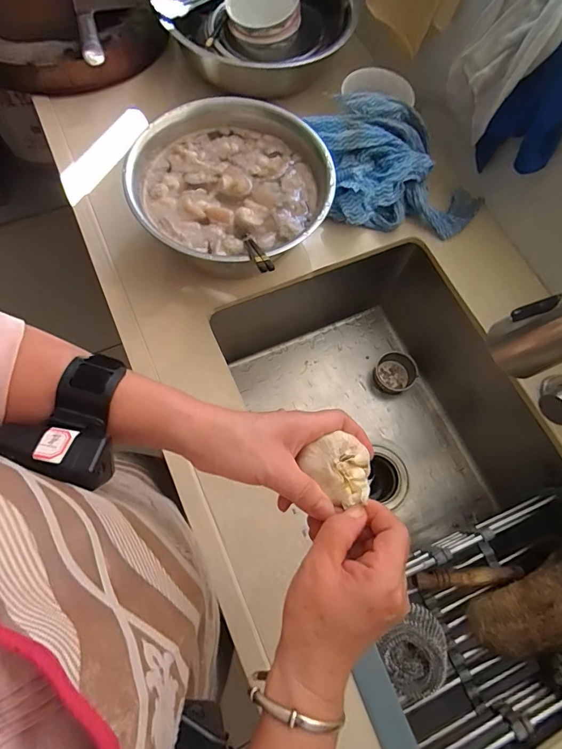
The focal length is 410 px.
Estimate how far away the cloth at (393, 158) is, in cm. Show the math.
Opposite edges: (303, 119), (482, 203)
Physical span ≈ 30.0 cm
Span in the image = sqrt((482 - 303)^2 + (203 - 119)^2) = 198 px
Distance = focal length * physical span / span in the image = 410 * 30.0 / 198 = 62.1 cm
